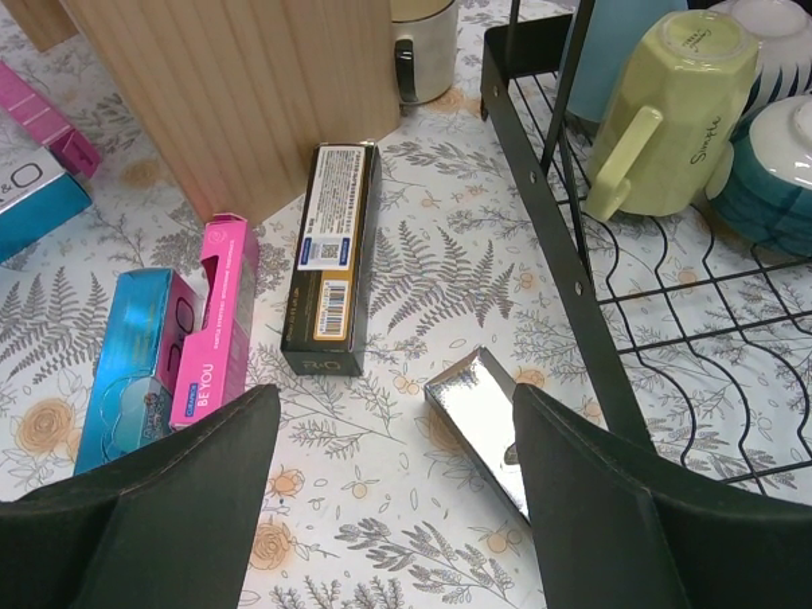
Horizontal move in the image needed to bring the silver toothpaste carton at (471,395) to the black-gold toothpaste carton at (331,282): left.
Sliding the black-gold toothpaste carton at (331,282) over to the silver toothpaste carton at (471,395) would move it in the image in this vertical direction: down.
